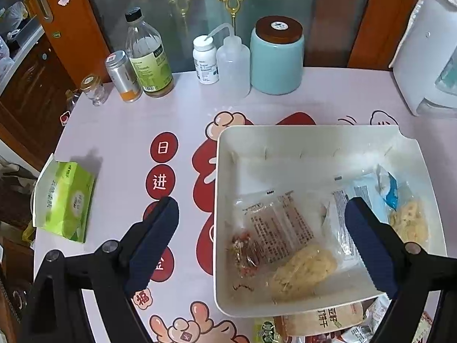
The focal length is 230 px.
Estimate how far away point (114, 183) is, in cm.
34.7
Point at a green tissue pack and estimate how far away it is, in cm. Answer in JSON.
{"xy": [73, 185], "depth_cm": 27.8}
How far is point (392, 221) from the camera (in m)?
0.30
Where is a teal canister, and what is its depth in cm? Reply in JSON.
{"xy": [278, 37], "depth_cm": 36.0}
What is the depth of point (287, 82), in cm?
43.5
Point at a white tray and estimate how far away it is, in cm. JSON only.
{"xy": [257, 158], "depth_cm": 37.6}
